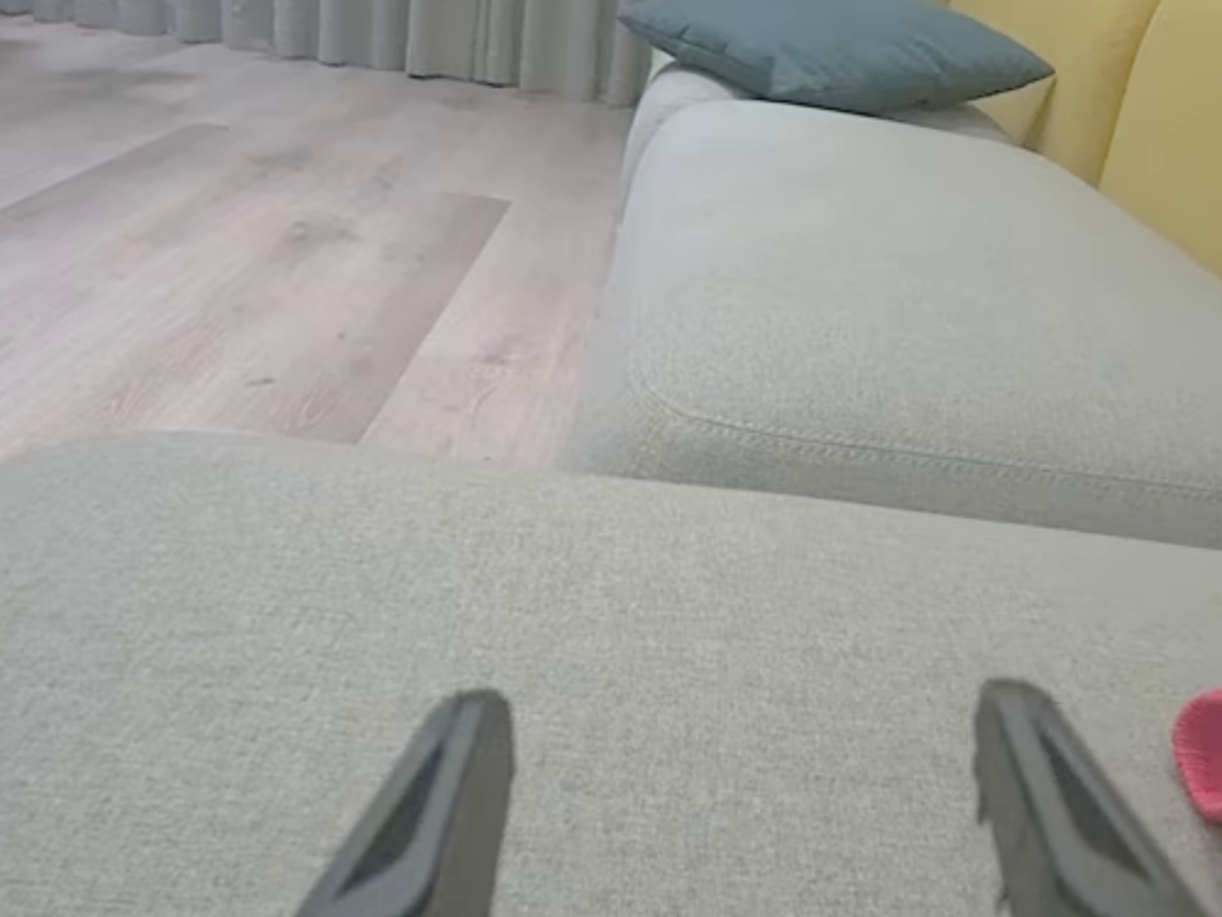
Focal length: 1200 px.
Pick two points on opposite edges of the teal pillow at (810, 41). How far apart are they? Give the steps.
Physical span: about 65.0 cm
Endpoints: (619, 17), (1048, 71)
Apparent span = sqrt((1048 - 619)^2 + (71 - 17)^2) = 432 px
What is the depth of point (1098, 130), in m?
1.63
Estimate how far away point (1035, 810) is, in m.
0.09
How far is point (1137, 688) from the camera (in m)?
0.37
